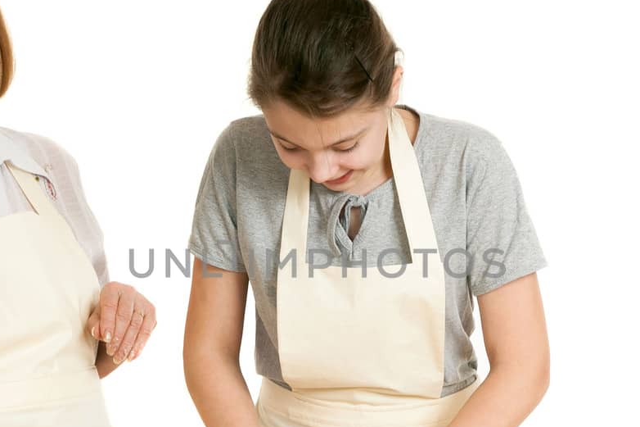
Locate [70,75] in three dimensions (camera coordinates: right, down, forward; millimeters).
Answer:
(-750, -413, 4025)

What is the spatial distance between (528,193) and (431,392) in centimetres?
164

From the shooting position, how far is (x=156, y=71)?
4.04 metres

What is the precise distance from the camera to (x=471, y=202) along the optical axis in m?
2.37

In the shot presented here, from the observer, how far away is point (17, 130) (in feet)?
8.85

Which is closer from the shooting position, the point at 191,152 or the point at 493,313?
the point at 493,313

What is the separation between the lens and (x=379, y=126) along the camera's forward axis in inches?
87.1

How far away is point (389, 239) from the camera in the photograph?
241 cm

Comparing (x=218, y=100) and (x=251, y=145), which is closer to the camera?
(x=251, y=145)

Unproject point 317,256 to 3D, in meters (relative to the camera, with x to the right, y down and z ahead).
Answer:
(0.00, 0.08, 2.43)

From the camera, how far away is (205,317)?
2439 mm

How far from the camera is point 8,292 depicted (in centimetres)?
241

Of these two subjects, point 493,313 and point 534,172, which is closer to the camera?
point 493,313

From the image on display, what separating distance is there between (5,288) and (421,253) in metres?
0.75

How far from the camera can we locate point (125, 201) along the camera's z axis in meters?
3.95

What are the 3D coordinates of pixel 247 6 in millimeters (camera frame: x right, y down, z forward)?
(-219, -625, 4050)

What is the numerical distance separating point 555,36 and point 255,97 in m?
2.04

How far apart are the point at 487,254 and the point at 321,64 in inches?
19.4

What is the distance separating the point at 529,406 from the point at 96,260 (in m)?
0.93

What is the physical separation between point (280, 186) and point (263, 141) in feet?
0.31

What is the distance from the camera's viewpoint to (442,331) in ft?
7.87
